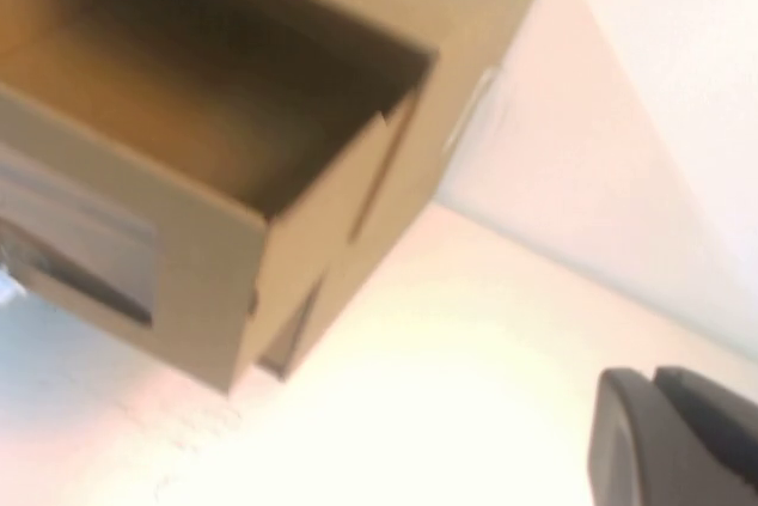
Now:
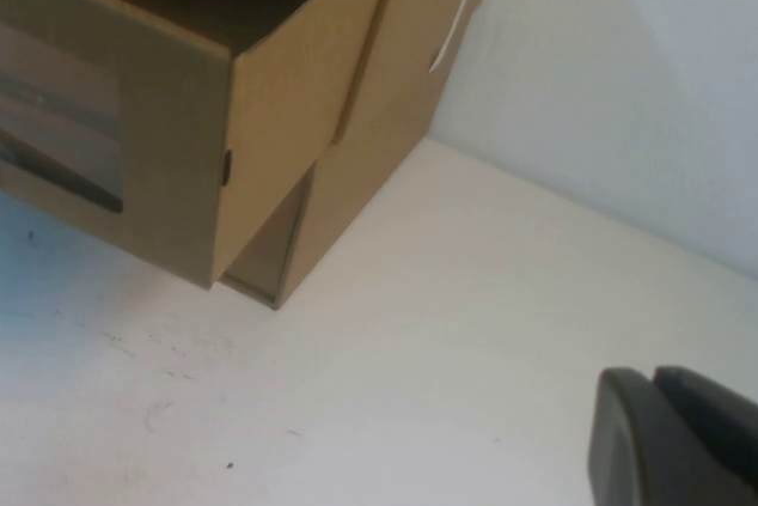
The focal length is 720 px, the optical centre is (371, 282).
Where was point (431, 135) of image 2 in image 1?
[436, 199]
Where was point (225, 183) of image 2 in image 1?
[251, 313]
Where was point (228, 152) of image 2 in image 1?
[256, 291]
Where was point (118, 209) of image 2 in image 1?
[148, 324]
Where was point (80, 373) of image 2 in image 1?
[95, 444]
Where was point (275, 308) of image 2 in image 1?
[283, 379]
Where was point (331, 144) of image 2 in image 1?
[345, 242]
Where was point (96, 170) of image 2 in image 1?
[131, 284]
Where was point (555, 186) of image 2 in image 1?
[553, 255]
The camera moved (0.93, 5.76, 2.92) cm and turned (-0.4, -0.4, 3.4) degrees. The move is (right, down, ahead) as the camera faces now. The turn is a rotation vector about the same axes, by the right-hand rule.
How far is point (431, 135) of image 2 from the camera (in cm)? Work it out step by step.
Match in image 1: (436, 199)
Lens distortion: small
Without the rotation = (436, 199) rotated by (0.4, 0.4, -3.4) degrees = (436, 190)
Shift in y = 190 - 135 = 55 px
Pixels from centre = 190 - 282 = -92 px
Depth = (focal length * move down - pixels from centre * move ahead) / shift = (720 * 5.76 - (-92) * 2.92) / 55 = (4147.2 - (-268.64)) / 55 = 4415.84 / 55 = 80.3 cm
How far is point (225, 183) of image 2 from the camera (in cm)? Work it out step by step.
Match in image 1: (251, 313)
Lens distortion: small
Without the rotation = (251, 313) rotated by (0.4, 0.4, -3.4) degrees = (258, 315)
Shift in y = 315 - 183 = 132 px
Pixels from centre = 315 - 282 = 33 px
Depth = (focal length * move down - pixels from centre * move ahead) / shift = (720 * 5.76 - 33 * 2.92) / 132 = (4147.2 - 96.36) / 132 = 4050.84 / 132 = 30.7 cm
